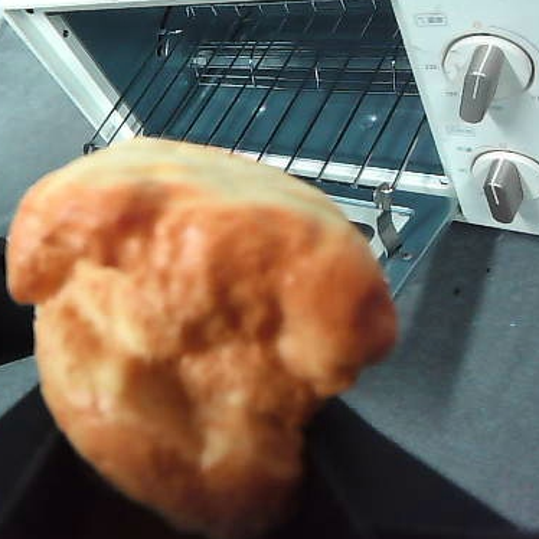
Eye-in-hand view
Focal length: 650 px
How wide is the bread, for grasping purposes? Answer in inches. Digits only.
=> 1.8
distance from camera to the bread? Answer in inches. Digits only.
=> 3.0
